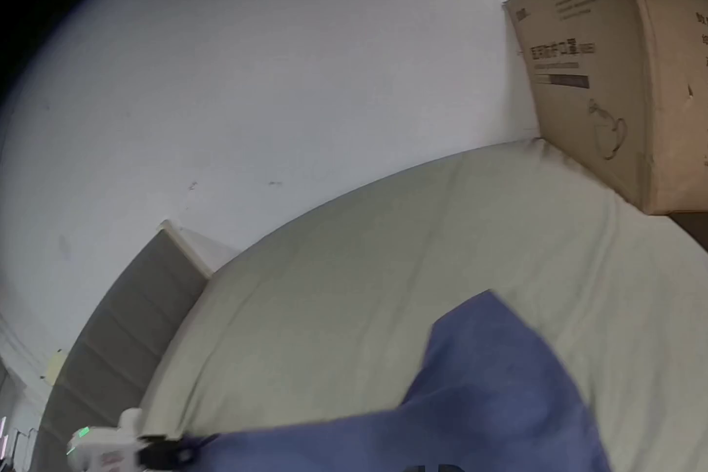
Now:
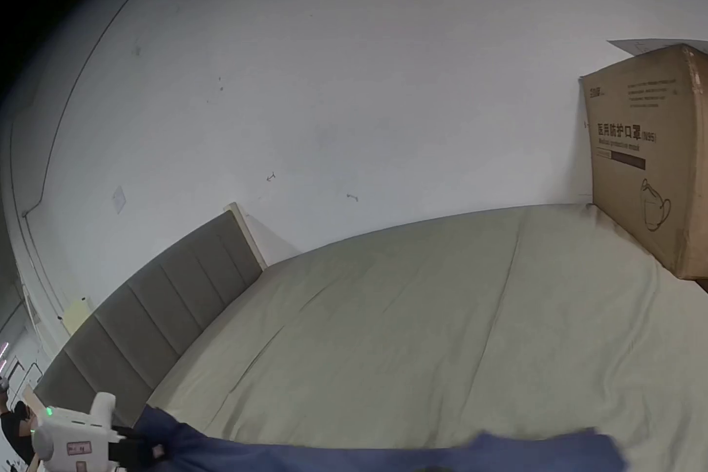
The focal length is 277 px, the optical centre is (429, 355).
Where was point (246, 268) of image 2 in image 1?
[191, 283]
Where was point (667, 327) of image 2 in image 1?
[631, 283]
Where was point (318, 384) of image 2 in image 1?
[239, 411]
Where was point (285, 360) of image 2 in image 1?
[216, 385]
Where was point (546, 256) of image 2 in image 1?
[476, 208]
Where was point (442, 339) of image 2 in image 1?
[346, 341]
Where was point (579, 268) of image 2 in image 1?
[515, 217]
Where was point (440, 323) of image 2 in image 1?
[347, 319]
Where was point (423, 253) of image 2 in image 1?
[344, 231]
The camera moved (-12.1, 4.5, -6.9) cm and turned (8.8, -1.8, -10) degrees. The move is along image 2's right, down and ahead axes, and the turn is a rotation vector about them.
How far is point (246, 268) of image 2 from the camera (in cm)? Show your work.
In image 1: (191, 283)
Lens distortion: too large to triangulate
Estimated depth ≈ 107.5 cm
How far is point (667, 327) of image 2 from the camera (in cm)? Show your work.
In image 1: (631, 283)
Lens distortion: too large to triangulate
Estimated depth ≈ 33.5 cm
